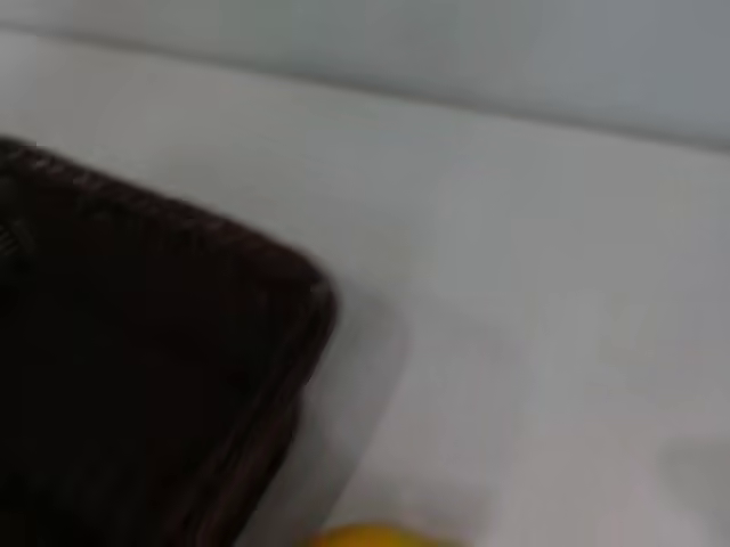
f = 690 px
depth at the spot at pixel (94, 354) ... 46.7 cm
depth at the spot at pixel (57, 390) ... 45.5 cm
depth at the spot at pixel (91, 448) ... 42.8 cm
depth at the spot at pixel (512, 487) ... 40.8 cm
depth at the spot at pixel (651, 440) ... 41.5 cm
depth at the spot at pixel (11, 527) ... 40.4 cm
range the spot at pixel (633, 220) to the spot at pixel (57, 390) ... 41.7 cm
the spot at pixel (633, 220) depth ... 51.1 cm
